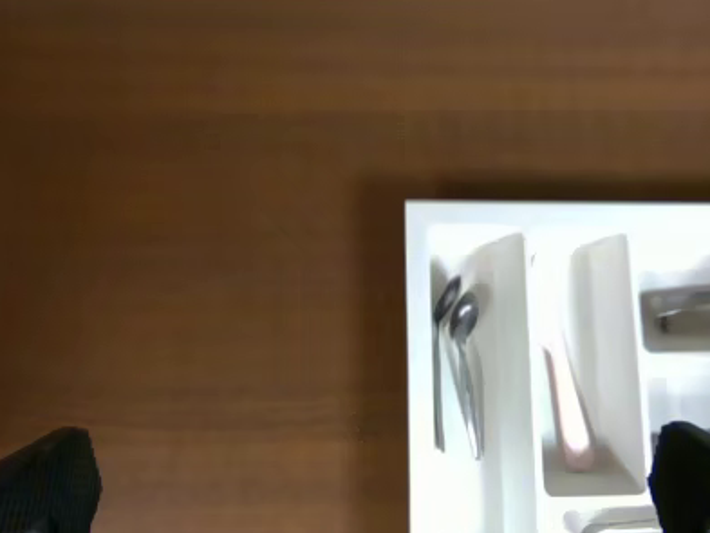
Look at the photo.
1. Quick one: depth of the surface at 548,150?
It's roughly 19.8 in from the lens.
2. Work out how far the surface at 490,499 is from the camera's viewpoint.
Depth: 18.1 in.
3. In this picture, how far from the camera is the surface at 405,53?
Close to 20.3 in.
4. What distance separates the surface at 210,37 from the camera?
20.4 in.
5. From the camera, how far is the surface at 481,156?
Roughly 19.8 in from the viewpoint.
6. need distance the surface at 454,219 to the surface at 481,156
Around 3.6 in.
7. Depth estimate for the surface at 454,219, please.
That's 17.5 in.
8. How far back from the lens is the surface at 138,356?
Maybe 18.8 in.
